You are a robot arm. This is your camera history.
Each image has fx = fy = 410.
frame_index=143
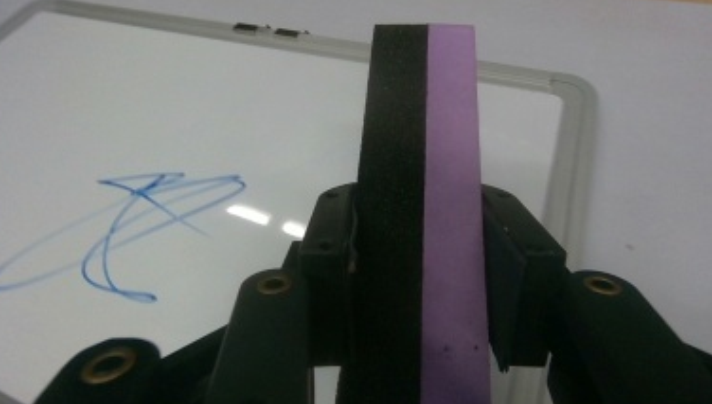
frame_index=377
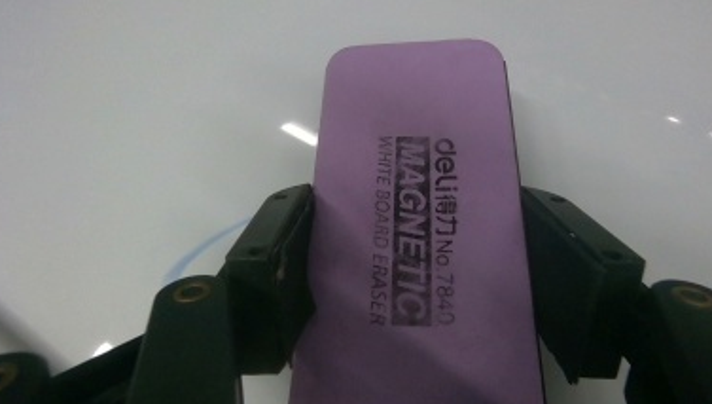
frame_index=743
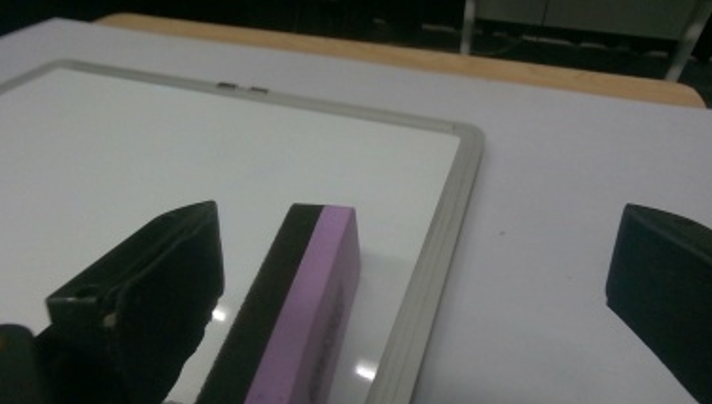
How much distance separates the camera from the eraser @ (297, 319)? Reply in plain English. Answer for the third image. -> Around 14.1 centimeters.
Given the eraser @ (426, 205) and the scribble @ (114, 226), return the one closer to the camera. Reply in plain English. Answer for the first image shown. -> Should be the eraser.
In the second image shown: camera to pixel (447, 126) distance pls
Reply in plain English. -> 9.2 centimeters, roughly.
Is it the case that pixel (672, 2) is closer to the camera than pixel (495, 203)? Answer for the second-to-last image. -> No
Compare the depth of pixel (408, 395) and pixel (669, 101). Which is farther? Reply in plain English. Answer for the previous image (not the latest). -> Looks like pixel (669, 101).
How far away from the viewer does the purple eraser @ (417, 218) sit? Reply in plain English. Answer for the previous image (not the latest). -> Maybe 8.6 centimeters.
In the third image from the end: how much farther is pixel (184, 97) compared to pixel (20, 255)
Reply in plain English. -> Pixel (184, 97) sits 4.9 centimeters further back.
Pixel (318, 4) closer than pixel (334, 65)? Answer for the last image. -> No
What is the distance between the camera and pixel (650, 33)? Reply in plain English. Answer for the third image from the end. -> The depth is 25.6 centimeters.
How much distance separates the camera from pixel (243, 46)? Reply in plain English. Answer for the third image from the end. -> It's roughly 28.9 centimeters from the lens.
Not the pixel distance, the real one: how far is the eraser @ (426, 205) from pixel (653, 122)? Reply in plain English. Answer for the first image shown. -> Straight line: 19.9 centimeters.
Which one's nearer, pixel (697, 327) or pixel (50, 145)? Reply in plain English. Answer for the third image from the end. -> Pixel (697, 327), it seems.
